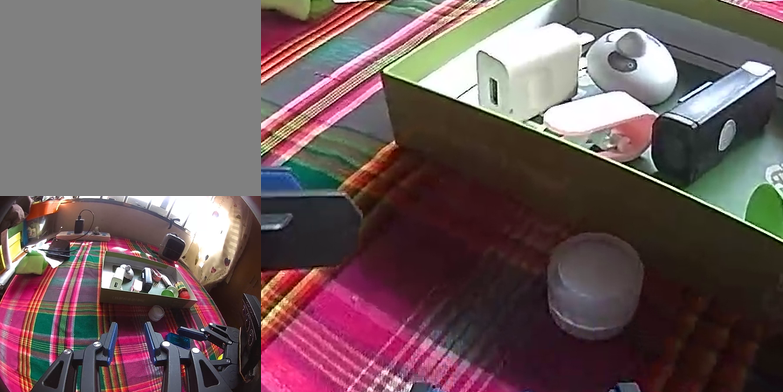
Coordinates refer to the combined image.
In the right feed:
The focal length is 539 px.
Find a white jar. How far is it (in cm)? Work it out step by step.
Pixel: (595, 285)
Edges: (590, 341), (598, 233)
Size in the image = √((598 − 590)² + (341 − 233)²) = 108 px
Real size ≈ 3.1 cm
Depth = focal length × real size ÷ size in the image = 539 × 3.1 ÷ 108 = 15.5 cm
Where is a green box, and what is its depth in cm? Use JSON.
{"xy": [487, 141], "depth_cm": 17.5}
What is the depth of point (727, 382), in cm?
14.4
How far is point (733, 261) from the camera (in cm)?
14.4
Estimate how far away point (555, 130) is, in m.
0.175
